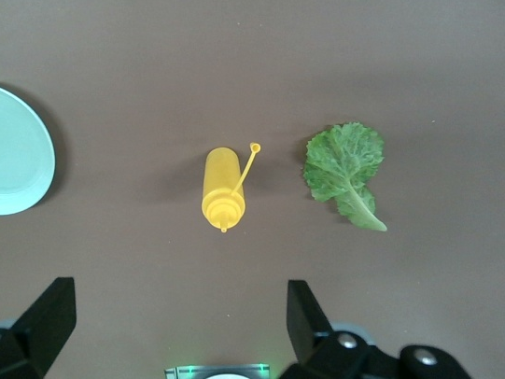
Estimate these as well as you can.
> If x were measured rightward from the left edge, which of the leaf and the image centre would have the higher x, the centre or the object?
the object
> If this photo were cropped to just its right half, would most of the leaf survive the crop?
yes
